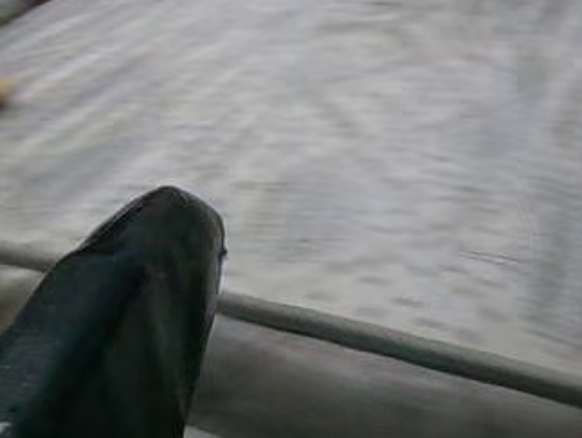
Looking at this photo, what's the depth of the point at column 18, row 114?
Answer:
It's about 21.9 inches away.
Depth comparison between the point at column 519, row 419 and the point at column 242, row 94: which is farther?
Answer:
Probably the point at column 242, row 94.
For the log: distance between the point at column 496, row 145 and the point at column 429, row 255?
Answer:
The distance is about 4.4 inches.
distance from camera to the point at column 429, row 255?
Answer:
Somewhere near 14.2 inches.
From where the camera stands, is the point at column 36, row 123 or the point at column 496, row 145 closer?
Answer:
The point at column 496, row 145 is in front.
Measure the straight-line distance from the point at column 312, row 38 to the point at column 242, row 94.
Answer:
~4.2 inches
